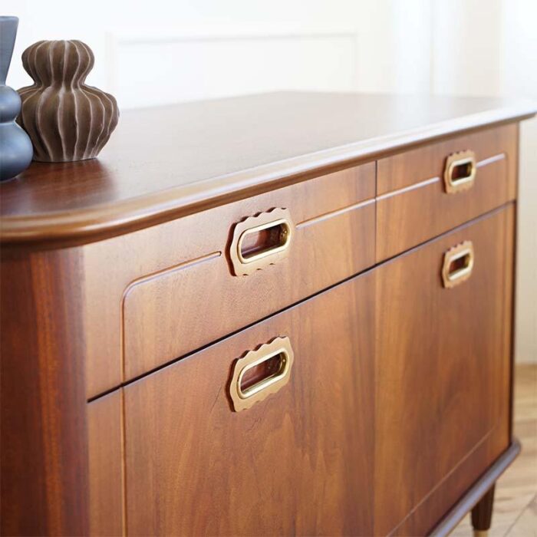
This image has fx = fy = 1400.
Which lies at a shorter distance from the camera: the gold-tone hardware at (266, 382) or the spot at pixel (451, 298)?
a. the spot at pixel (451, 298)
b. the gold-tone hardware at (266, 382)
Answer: b.
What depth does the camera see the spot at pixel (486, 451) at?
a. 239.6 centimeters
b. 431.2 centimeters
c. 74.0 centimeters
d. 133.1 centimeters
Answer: a.
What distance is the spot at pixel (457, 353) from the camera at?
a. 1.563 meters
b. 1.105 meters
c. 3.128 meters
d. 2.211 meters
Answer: d.
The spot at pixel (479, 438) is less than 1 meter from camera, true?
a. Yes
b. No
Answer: b.
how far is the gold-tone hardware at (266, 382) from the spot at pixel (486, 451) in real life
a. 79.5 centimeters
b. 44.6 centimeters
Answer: a.
